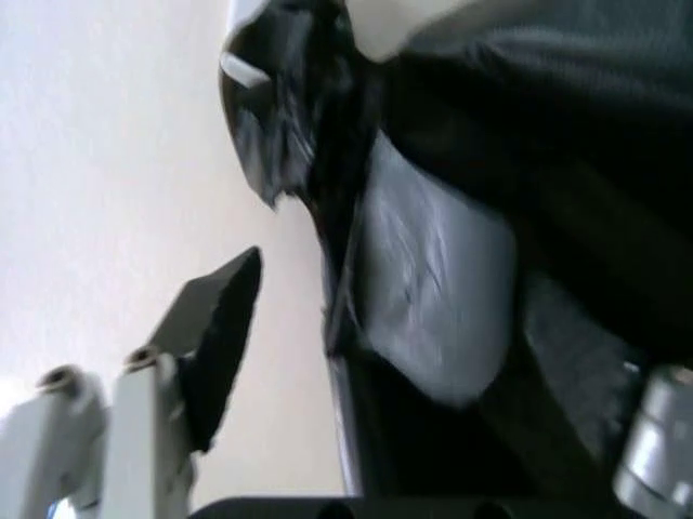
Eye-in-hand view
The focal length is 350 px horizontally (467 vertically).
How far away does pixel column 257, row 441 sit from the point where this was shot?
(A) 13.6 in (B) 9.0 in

(A)

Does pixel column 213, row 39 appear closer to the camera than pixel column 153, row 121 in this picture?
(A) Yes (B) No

(A)

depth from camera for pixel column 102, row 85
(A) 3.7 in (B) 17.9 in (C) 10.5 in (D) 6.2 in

(C)

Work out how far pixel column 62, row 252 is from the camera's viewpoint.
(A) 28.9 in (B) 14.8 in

(B)

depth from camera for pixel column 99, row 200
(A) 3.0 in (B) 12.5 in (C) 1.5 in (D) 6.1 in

(B)

